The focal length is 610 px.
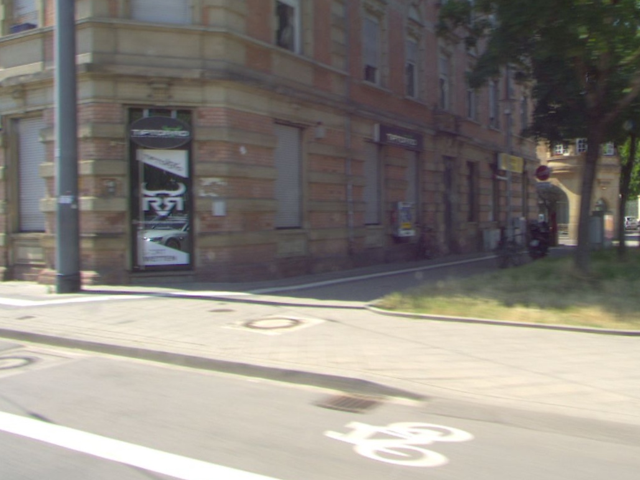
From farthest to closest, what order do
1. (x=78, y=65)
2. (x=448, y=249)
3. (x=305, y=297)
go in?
(x=448, y=249)
(x=78, y=65)
(x=305, y=297)

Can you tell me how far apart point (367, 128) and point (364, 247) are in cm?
329

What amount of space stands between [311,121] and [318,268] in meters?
3.41

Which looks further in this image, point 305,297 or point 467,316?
point 305,297

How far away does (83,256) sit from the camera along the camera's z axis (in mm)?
12470

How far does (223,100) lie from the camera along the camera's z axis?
1257cm

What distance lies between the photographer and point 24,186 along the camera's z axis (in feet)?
45.8

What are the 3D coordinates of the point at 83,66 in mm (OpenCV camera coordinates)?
(-4364, -3123, 11968)

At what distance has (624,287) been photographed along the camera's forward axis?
35.0 feet

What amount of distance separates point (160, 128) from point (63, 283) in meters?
3.29

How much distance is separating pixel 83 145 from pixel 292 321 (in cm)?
643

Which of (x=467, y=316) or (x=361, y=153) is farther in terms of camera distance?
(x=361, y=153)

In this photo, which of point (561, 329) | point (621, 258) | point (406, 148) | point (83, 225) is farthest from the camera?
point (406, 148)

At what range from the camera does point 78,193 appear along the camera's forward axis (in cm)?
1139

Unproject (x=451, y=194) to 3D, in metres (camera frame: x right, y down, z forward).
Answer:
(4.99, -1.63, 22.56)

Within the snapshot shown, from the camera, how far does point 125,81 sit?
1223 centimetres

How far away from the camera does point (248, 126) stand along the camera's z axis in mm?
13082

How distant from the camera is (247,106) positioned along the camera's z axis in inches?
515

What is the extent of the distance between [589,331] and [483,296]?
8.89ft

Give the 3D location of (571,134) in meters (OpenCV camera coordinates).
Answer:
(6.41, -2.58, 14.82)

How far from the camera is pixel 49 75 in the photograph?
12.6 metres

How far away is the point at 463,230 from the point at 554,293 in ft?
43.6
